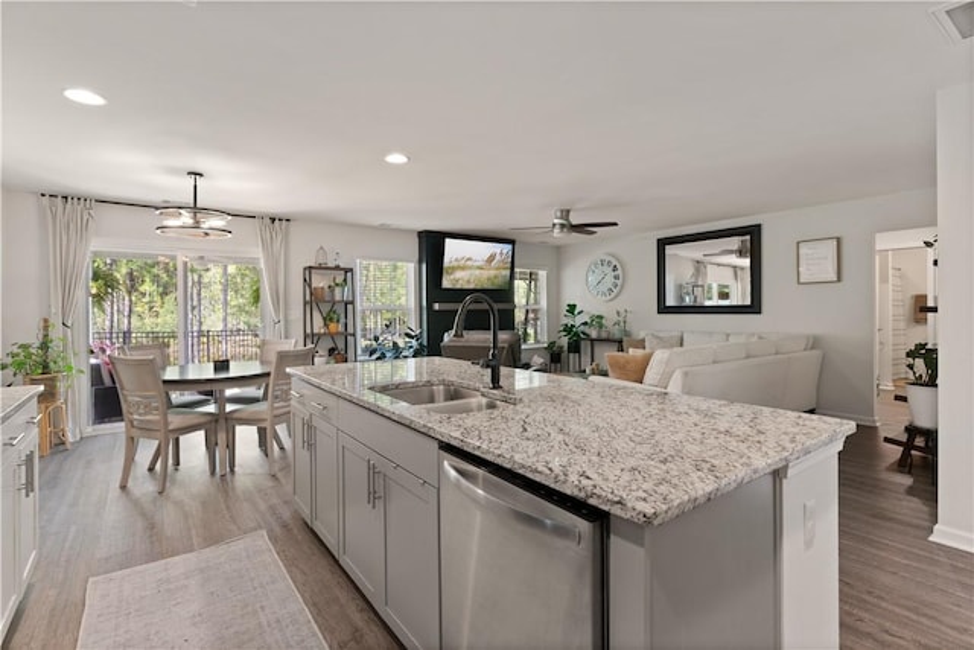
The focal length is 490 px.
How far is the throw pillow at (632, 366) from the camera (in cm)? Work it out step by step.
Edges: (606, 359), (651, 359)
Real size ≈ 38.2 cm
Size in pixels = 651 - 606 = 45 px
Depth = focal length × real size / size in pixels = 490 × 38.2 / 45 = 416.0 cm
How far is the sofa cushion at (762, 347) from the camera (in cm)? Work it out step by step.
Edges: (746, 349), (775, 346)
Real size ≈ 28.5 cm
Size in pixels = √((775 - 746)² + (349 - 346)²) = 29 px
Depth = focal length × real size / size in pixels = 490 × 28.5 / 29 = 481.6 cm
